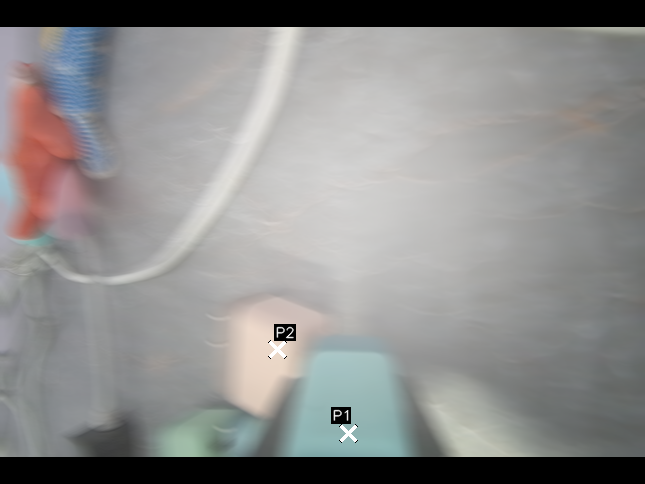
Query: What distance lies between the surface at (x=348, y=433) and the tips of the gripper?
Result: roughly 3.7 centimetres
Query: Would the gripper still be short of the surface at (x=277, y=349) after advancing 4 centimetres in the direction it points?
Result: no
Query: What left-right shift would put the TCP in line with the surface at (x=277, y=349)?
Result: left by 2.5 centimetres
